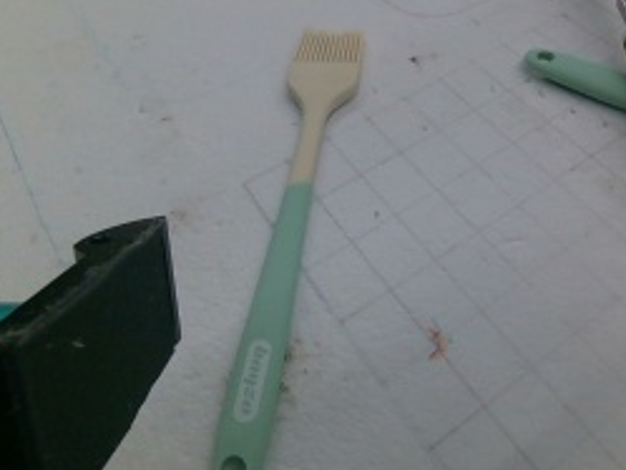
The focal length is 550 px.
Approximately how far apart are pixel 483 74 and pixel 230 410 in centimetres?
17.4

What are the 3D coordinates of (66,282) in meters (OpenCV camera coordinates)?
(-0.032, 0.006, 0.076)

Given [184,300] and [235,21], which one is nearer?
[184,300]

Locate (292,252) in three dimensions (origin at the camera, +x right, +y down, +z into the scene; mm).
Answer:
(-6, 6, 194)

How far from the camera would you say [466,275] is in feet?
0.60

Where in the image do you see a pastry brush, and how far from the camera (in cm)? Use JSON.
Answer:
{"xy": [285, 250], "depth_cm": 19.4}

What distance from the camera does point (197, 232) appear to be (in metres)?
0.21

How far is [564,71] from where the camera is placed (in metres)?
0.22

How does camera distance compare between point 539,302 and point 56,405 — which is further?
point 539,302

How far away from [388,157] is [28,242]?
0.458ft

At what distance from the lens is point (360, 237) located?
197 mm

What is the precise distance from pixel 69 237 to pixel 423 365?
0.14m

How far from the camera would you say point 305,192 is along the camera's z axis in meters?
0.21

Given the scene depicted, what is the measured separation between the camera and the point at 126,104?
0.25 meters

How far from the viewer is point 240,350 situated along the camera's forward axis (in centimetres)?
17.4

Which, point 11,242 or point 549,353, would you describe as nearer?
point 549,353

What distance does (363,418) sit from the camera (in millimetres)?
163

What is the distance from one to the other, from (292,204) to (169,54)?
118 mm
